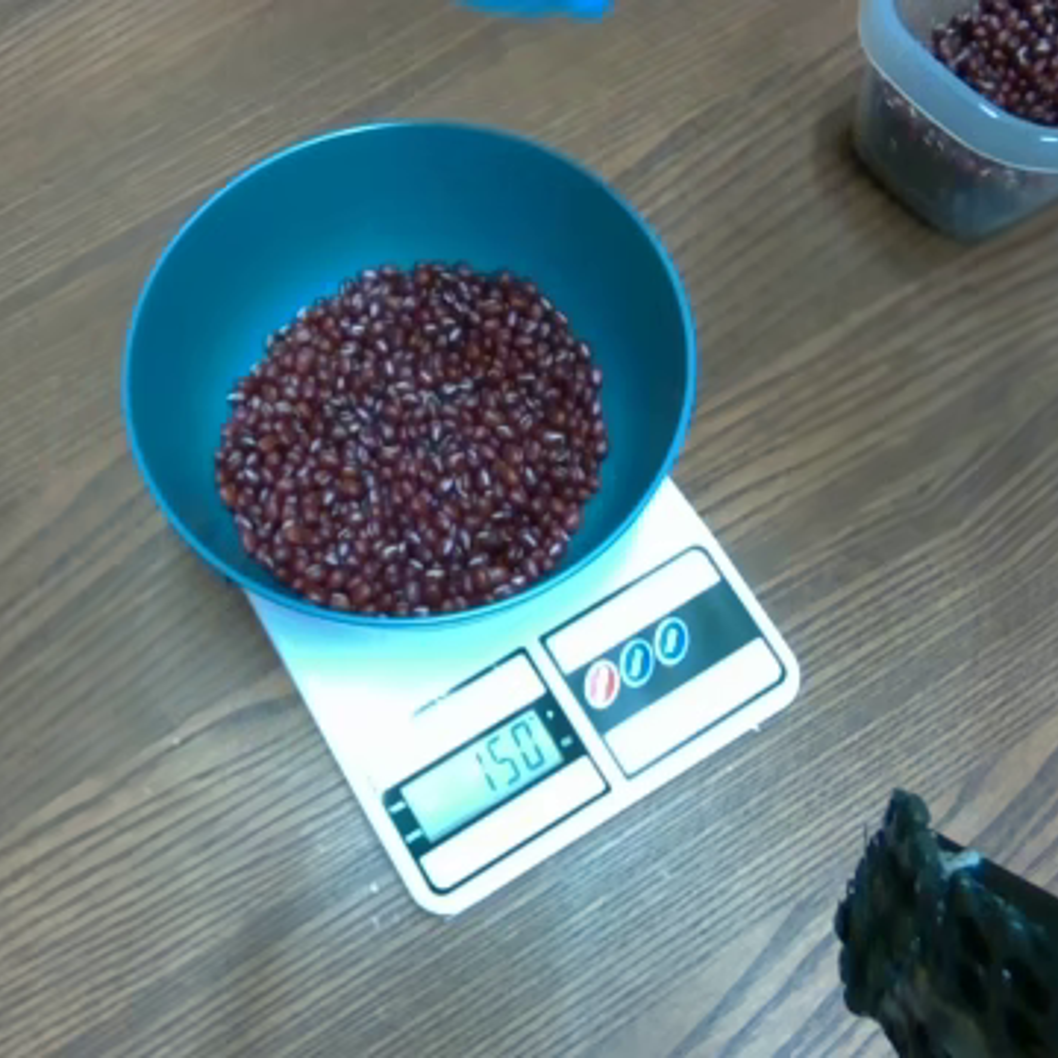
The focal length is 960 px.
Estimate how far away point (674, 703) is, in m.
0.323
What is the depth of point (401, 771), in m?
0.318
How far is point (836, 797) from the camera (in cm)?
32.5
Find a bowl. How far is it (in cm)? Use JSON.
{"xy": [639, 271], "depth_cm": 29.5}
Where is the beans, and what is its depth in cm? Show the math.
Pixel: (415, 439)
Edges: (221, 439), (606, 439)
Size in pixels = 606 − 221 = 385 px
True size ≈ 12.9 cm
Distance = focal length × true size / size in pixels = 960 × 12.9 / 385 = 32.2 cm
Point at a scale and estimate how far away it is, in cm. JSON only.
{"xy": [650, 692], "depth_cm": 32.4}
